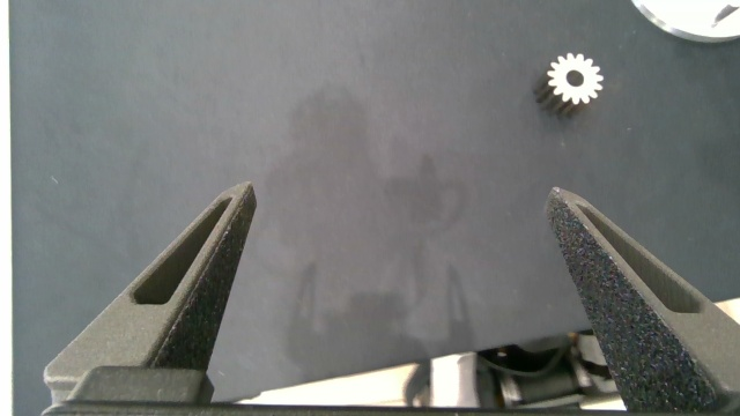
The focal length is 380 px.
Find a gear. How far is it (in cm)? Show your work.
Location: (569, 86)
Endpoints: (550, 64), (585, 104)
Span in the image = √((585 − 550)² + (104 − 64)²) = 53 px
Actual span ≈ 4.1 cm
Depth = focal length × actual span ÷ span in the image = 380 × 4.1 ÷ 53 = 29.4 cm
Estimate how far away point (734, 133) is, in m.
0.306
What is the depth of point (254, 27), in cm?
32.0
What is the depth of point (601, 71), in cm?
31.5
